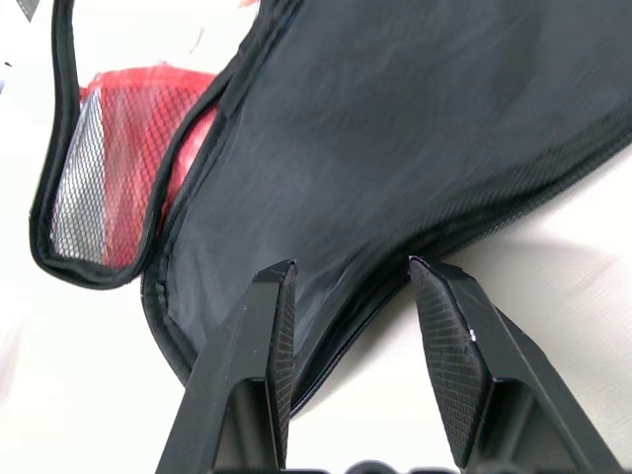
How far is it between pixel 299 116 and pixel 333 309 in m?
0.08

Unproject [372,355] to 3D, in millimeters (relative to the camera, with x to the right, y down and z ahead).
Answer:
(21, 41, 133)

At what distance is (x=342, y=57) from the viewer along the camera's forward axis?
0.472 ft

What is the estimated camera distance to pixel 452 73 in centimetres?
11.9

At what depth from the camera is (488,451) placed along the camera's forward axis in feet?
0.21

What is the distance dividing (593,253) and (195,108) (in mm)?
173

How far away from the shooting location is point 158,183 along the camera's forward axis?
209mm

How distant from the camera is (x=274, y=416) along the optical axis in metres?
0.06

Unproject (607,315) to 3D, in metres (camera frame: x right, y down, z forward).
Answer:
(0.075, 0.020, 0.097)

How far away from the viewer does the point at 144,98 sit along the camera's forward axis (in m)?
0.21

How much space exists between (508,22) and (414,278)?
0.273ft

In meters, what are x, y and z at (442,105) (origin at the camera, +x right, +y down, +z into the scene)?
(0.040, -0.040, 0.119)

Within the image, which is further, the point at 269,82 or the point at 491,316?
the point at 269,82

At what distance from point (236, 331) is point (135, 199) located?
0.573ft

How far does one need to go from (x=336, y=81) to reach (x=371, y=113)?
0.072 ft

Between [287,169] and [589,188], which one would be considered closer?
[589,188]

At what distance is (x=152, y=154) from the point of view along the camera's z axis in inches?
8.44

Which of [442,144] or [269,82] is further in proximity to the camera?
[269,82]

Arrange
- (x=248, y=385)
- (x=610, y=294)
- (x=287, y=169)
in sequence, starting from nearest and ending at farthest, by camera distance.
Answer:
(x=248, y=385), (x=610, y=294), (x=287, y=169)

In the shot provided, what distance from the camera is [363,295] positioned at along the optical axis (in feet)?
0.37

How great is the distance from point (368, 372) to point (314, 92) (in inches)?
4.13

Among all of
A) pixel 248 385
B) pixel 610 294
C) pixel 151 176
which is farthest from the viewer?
pixel 151 176

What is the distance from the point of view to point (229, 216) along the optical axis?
173 mm
